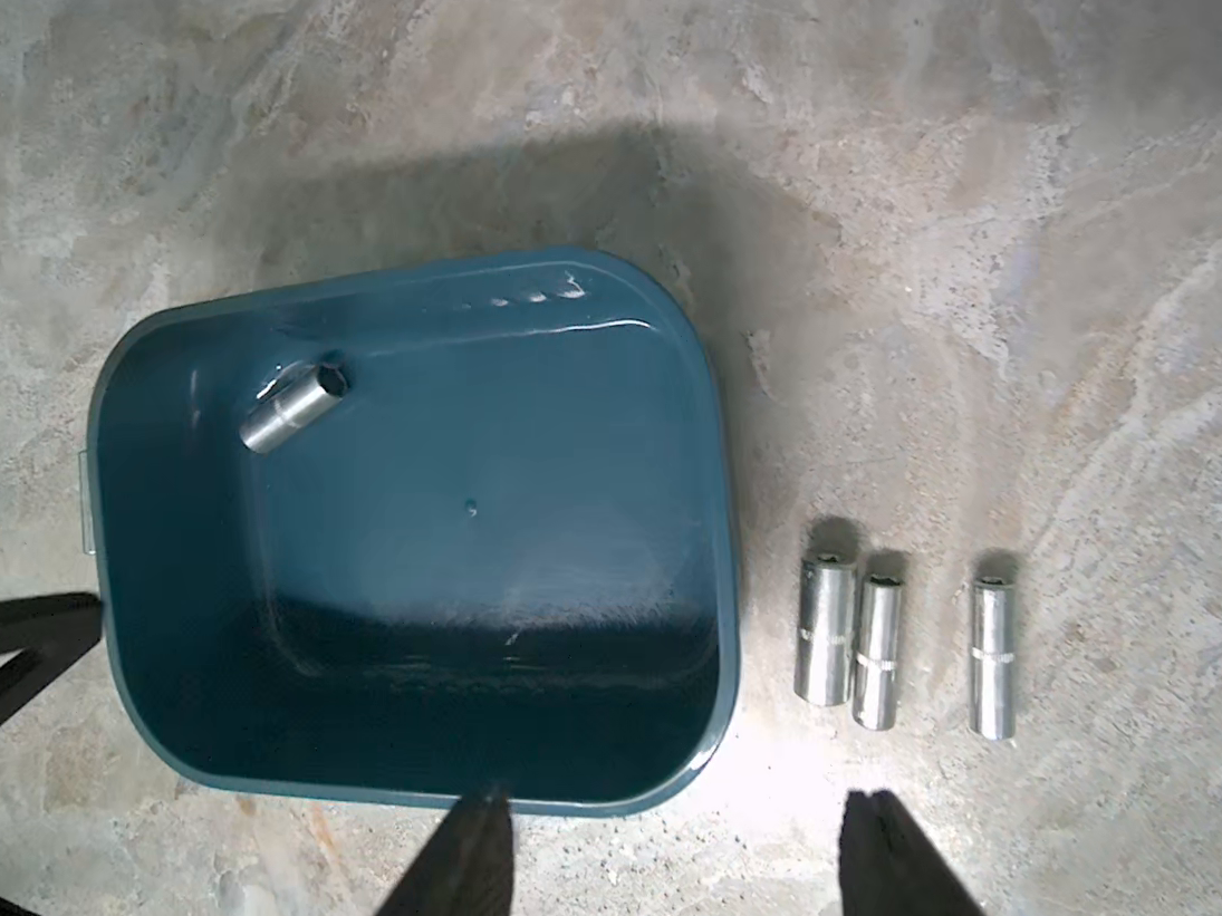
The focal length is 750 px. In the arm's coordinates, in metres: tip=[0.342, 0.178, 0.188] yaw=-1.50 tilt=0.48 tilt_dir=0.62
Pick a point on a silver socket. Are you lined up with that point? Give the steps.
Silver socket: at (827, 577)
Where the gripper would land: (801, 526)
Offset right in the image ≈ 0.010 m
Offset up in the image ≈ -0.012 m
Image right, in the arm's axes = (cos(yaw), sin(yaw)) = (cos(-1.50), sin(-1.50)) = (0.071, -0.997)
Image up, in the arm's axes = (-sin(yaw), cos(yaw)) = (0.997, 0.071)
Move = offset right * image right + offset up * image up = 0.010 * (0.071, -0.997) + (-0.012) * (0.997, 0.071) = (-0.011, -0.011) m
New position = tip + move = (0.342, 0.178) + (-0.011, -0.011) = (0.331, 0.167) m
Length of the move = sqrt((-0.011)^2 + (-0.011)^2) = 0.016 m
Lined up (within 0.02 m)? 0.016 < 0.02, so yes
